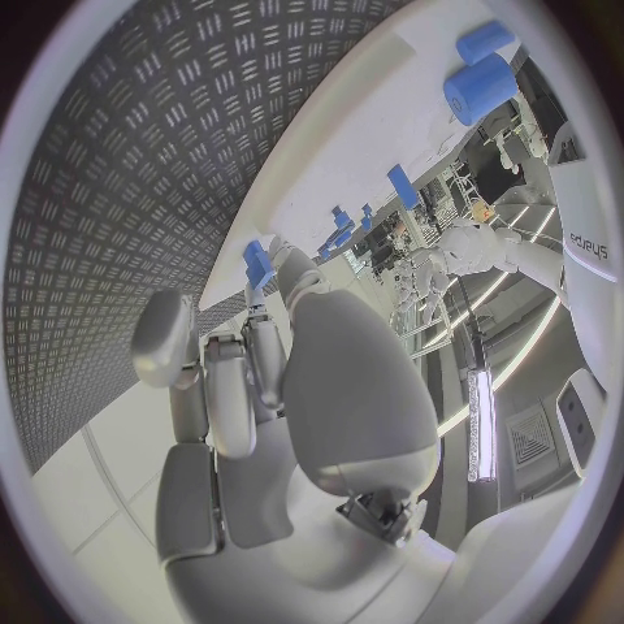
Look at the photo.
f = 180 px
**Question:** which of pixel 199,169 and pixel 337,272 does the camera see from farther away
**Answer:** pixel 337,272

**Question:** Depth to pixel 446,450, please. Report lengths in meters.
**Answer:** 1.666 m

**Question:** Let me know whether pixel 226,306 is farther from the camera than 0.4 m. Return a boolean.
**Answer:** false

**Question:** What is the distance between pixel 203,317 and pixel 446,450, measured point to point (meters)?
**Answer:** 2.922 m

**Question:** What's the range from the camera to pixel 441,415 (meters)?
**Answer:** 2.038 m

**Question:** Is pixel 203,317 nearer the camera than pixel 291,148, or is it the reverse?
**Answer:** pixel 291,148

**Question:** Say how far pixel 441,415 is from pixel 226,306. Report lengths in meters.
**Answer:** 3.078 m

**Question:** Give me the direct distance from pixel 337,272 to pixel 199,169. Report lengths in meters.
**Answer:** 1.437 m

